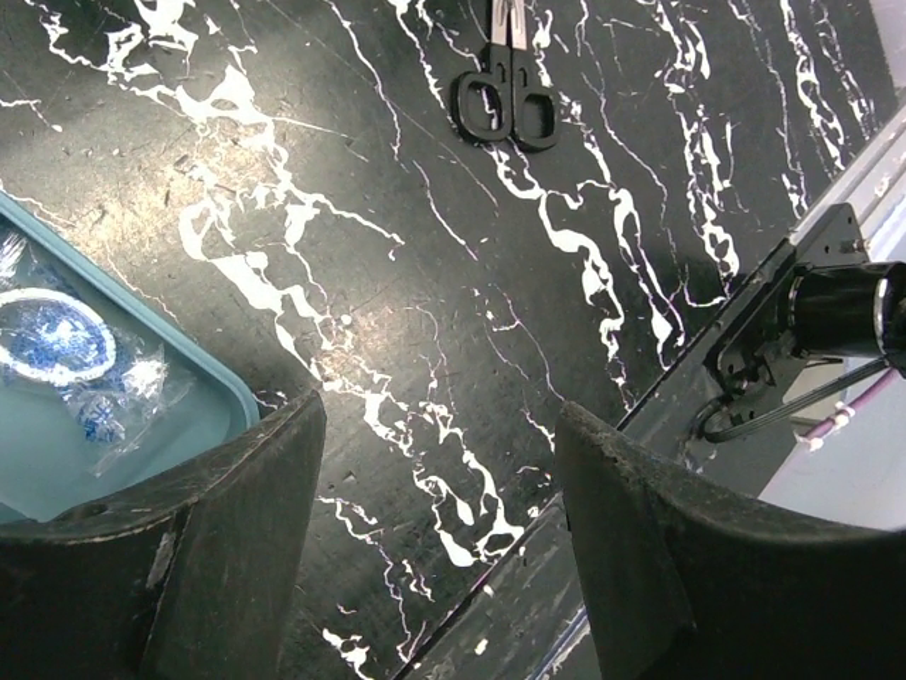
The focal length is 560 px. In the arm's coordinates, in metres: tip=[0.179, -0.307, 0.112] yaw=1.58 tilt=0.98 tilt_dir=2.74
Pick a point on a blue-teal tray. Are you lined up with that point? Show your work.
Blue-teal tray: at (156, 452)
Going straight down, the gripper lands at: (321, 387)
Error right in the picture: about -0.062 m
Error up in the picture: about -0.021 m
Picture right, in the arm's axes = (cos(yaw), sin(yaw)) = (cos(1.58), sin(1.58)) = (-0.009, 1.000)
Picture up, in the arm's axes = (-sin(yaw), cos(yaw)) = (-1.000, -0.009)
Move = error right * picture right + error up * picture up = -0.062 * (-0.009, 1.000) + (-0.021) * (-1.000, -0.009) = (0.022, -0.062) m
Goal = tip + move = (0.179, -0.307) + (0.022, -0.062) = (0.201, -0.369) m
Distance to move = sqrt(0.022^2 + (-0.062)^2) = 0.066 m
Lined up (within 0.02 m)? 0.066 >= 0.02, so no
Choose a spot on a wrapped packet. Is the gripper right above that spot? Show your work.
Wrapped packet: at (64, 353)
Going straight down, the gripper lands at: (321, 387)
Error right in the picture: about -0.090 m
Error up in the picture: about 0.015 m
Picture right, in the arm's axes = (cos(yaw), sin(yaw)) = (cos(1.58), sin(1.58)) = (-0.009, 1.000)
Picture up, in the arm's axes = (-sin(yaw), cos(yaw)) = (-1.000, -0.009)
Move = error right * picture right + error up * picture up = -0.090 * (-0.009, 1.000) + 0.015 * (-1.000, -0.009) = (-0.014, -0.090) m
Goal = tip + move = (0.179, -0.307) + (-0.014, -0.090) = (0.165, -0.397) m
Distance to move = sqrt((-0.014)^2 + (-0.090)^2) = 0.091 m
Lined up (within 0.02 m)? 0.091 >= 0.02, so no
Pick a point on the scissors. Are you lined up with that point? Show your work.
Scissors: at (503, 77)
Going straight down, the gripper lands at: (321, 387)
Error right in the picture: about 0.088 m
Error up in the picture: about 0.149 m
Picture right, in the arm's axes = (cos(yaw), sin(yaw)) = (cos(1.58), sin(1.58)) = (-0.009, 1.000)
Picture up, in the arm's axes = (-sin(yaw), cos(yaw)) = (-1.000, -0.009)
Move = error right * picture right + error up * picture up = 0.088 * (-0.009, 1.000) + 0.149 * (-1.000, -0.009) = (-0.150, 0.087) m
Goal = tip + move = (0.179, -0.307) + (-0.150, 0.087) = (0.029, -0.220) m
Distance to move = sqrt((-0.150)^2 + 0.087^2) = 0.173 m
Lined up (within 0.02 m)? 0.173 >= 0.02, so no
